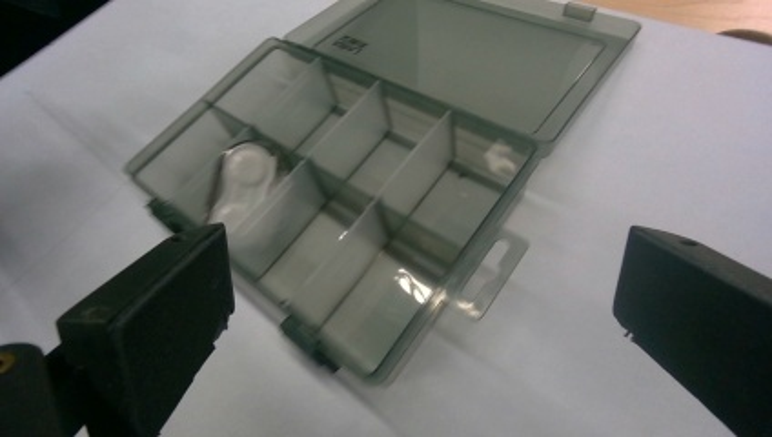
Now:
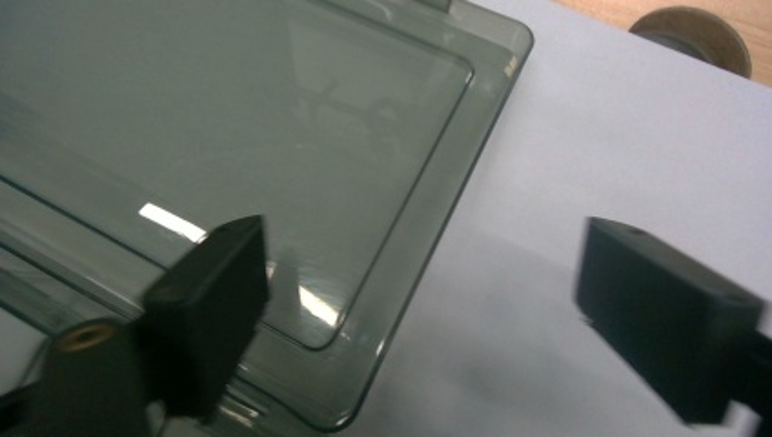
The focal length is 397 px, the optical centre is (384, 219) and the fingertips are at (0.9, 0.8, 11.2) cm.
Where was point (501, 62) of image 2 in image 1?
[621, 41]
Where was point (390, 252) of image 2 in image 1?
[555, 119]
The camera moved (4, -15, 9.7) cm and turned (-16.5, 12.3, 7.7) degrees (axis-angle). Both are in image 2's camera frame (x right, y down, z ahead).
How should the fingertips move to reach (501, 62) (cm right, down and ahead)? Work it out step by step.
In image 1: (621, 41)
Lens distortion: small
Without the rotation = (621, 41) rotated by (16.5, -12.3, -7.7) degrees = (516, -122)
Shift in y = -122 - 62 = -184 px
Pixels from centre = -122 - 219 = -341 px
Depth = (focal length * move down - pixels from centre * move ahead) / shift = (397 * (-15) - (-341) * 9.7) / (-184) = (-5955 - (-3307.7)) / (-184) = -2647.3 / (-184) = 14.4 cm
Right of the camera = (x - centre x) * depth / focal length = (501 - 384) * 14.4 / 397 = 4.2 cm
Down from the camera = (y - centre y) * depth / focal length = (62 - 219) * 14.4 / 397 = -5.7 cm
From the fingertips = (right, down, depth) - fingertips = (4.2, -5.7, 14.4) - (0.9, 0.8, 11.2) = (3.3, -6.5, 3.2) cm
Between the fingers? no
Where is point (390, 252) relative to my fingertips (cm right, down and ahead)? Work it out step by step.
In image 1: (555, 119)
Lens distortion: small
Without the rotation = (555, 119) rotated by (16.5, -12.3, -7.7) degrees = (453, -23)
Shift in y = -23 - 252 = -275 px
Pixels from centre = -23 - 219 = -242 px
Depth = (focal length * move down - pixels from centre * move ahead) / shift = (397 * (-15) - (-242) * 9.7) / (-275) = (-5955 - (-2347.4)) / (-275) = -3607.6 / (-275) = 13.1 cm
Right of the camera = (x - centre x) * depth / focal length = (390 - 384) * 13.1 / 397 = 0.2 cm
Down from the camera = (y - centre y) * depth / focal length = (252 - 219) * 13.1 / 397 = 1.1 cm
From the fingertips = (right, down, depth) - fingertips = (0.2, 1.1, 13.1) - (0.9, 0.8, 11.2) = (-0.7, 0.3, 1.9) cm
Between the fingers? no
